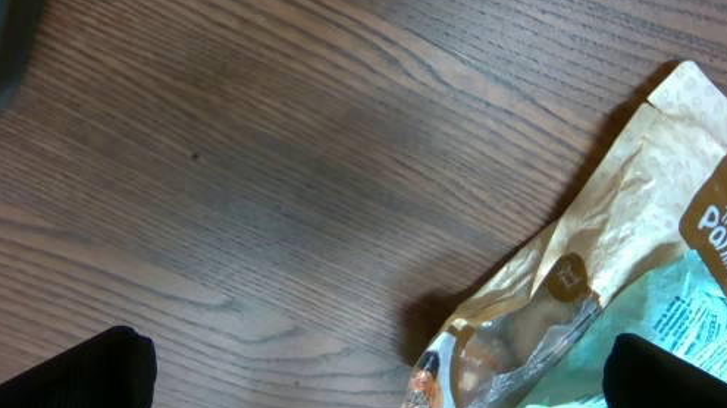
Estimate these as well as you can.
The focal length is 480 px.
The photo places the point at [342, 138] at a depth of 9.1 inches.
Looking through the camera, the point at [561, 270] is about 8.9 inches away.
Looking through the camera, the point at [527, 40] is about 8.5 inches away.
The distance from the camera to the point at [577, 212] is 8.9 inches.
